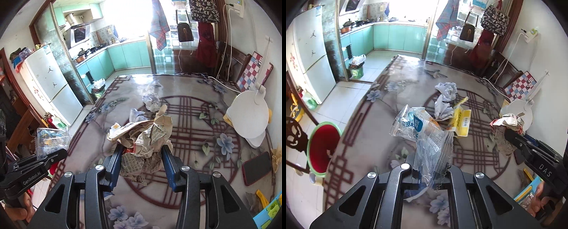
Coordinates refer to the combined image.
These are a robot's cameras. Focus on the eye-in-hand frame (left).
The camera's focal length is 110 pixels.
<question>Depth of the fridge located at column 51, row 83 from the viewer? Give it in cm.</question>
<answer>roughly 115 cm</answer>
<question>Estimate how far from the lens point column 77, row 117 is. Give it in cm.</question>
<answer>roughly 175 cm</answer>
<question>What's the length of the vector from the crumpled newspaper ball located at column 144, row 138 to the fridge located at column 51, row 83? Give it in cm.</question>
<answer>roughly 180 cm</answer>
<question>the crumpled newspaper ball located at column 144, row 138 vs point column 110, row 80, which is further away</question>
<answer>point column 110, row 80</answer>
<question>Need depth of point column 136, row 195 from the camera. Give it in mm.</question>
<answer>roughly 235 mm</answer>
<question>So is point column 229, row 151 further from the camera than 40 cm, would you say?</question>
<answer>no</answer>
